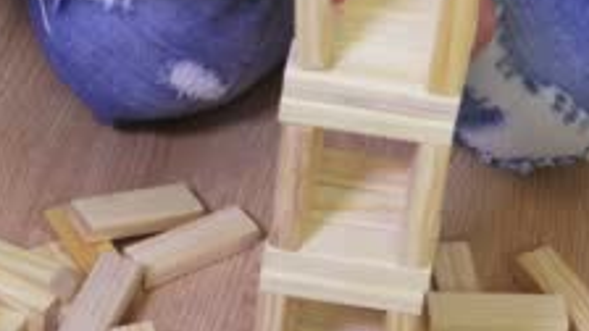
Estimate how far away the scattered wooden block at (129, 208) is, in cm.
110.5
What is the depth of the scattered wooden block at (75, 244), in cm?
110.1
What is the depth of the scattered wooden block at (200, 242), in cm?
109.0
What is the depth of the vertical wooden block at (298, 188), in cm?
78.0
